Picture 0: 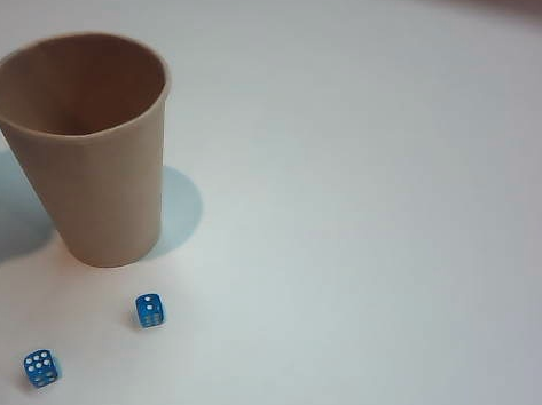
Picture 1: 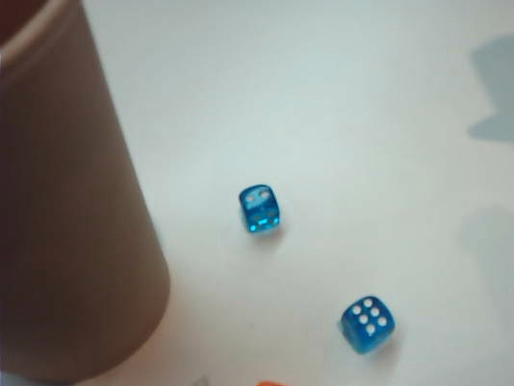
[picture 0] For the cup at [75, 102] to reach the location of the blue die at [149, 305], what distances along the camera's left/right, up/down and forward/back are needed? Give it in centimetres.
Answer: right by 3.7 / down by 9.8 / back by 1.3
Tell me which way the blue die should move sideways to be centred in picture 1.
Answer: left
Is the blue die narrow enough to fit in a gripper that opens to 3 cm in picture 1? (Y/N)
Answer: Y
